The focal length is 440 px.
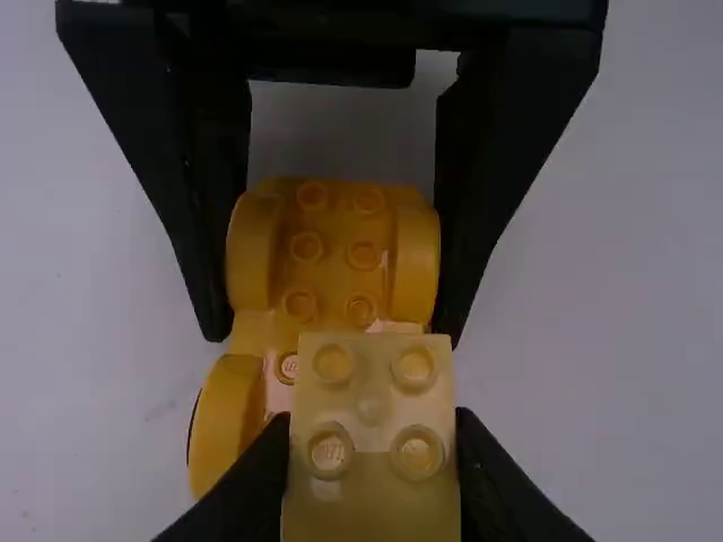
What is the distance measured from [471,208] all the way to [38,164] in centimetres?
14.8

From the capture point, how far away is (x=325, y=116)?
16.3 cm

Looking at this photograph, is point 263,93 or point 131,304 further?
point 263,93

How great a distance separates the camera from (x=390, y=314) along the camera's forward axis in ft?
0.370

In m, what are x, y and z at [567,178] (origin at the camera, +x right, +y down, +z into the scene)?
(0.072, -0.036, 0.162)

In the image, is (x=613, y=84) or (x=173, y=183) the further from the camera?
(x=613, y=84)

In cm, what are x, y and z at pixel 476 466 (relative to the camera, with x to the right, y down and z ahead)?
(1.7, 3.0, 7.0)

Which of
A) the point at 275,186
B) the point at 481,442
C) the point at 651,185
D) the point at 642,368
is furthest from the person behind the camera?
the point at 651,185

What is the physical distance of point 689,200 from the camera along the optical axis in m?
0.162

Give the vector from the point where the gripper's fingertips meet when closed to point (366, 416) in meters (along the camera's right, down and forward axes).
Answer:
(-0.001, -0.007, -0.010)

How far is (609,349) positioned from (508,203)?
7.7cm

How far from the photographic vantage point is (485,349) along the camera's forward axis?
0.459 feet

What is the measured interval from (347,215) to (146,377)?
77 mm

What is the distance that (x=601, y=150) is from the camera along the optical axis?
167mm

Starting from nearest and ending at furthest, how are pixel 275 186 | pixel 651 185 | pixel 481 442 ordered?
pixel 481 442 < pixel 275 186 < pixel 651 185

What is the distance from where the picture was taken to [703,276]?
0.502 feet

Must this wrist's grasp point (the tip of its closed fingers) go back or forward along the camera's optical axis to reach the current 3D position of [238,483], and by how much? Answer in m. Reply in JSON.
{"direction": "back", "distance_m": 0.031}

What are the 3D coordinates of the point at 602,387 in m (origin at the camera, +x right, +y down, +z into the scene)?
(0.073, 0.036, 0.139)

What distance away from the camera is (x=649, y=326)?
0.146 metres

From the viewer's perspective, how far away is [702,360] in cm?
14.3

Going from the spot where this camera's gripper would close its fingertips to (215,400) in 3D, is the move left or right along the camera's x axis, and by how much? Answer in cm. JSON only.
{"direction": "left", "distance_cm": 3.6}

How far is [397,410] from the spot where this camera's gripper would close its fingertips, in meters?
0.013

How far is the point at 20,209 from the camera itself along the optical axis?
0.144 m

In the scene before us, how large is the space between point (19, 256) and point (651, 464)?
0.207m

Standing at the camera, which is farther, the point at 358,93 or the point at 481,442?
the point at 358,93

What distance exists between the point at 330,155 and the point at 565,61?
0.093 meters

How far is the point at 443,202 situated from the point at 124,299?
102 millimetres
